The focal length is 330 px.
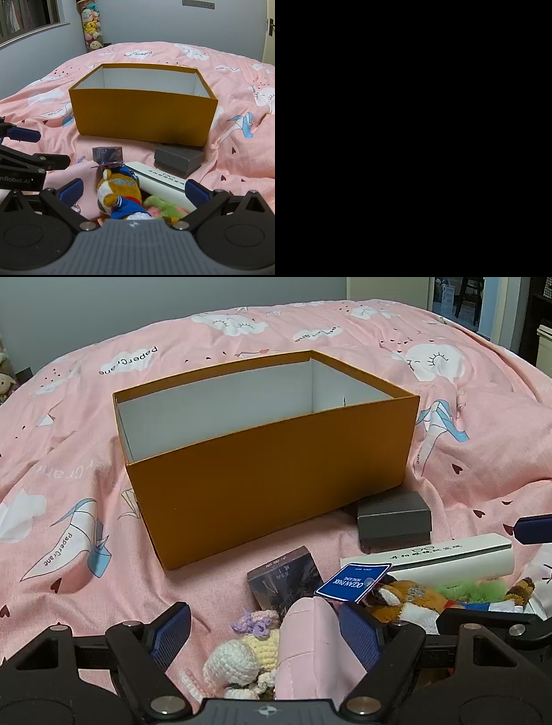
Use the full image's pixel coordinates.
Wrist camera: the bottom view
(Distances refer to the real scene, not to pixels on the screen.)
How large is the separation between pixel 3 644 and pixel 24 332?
225.4 centimetres

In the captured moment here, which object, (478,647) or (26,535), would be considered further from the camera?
(26,535)

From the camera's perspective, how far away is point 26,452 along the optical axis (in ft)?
1.50

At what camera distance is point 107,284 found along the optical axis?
152.9cm

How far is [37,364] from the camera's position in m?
1.65

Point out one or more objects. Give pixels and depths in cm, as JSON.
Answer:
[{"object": "plush", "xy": [408, 599], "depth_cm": 18.9}, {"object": "pink bed", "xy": [20, 498], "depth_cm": 31.8}, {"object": "open orange box", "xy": [266, 467], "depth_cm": 28.0}, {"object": "blue tag", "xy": [354, 584], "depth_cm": 20.8}, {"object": "crocheted doll", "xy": [241, 655], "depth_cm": 19.7}]

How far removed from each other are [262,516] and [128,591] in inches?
5.59

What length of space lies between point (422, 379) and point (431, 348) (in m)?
0.17

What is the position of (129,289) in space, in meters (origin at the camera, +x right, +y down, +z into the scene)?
(-0.878, -1.335, 1.611)

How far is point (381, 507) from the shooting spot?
327mm

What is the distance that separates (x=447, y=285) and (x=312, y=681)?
538.0 cm

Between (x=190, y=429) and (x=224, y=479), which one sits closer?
(x=224, y=479)

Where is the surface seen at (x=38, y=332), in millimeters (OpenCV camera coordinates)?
(-1493, -1121, 1521)

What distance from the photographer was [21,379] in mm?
1656

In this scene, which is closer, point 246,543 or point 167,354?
point 246,543

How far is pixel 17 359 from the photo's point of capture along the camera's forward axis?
1.56 m

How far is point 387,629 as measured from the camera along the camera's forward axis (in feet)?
0.32

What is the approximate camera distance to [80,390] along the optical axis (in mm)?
662
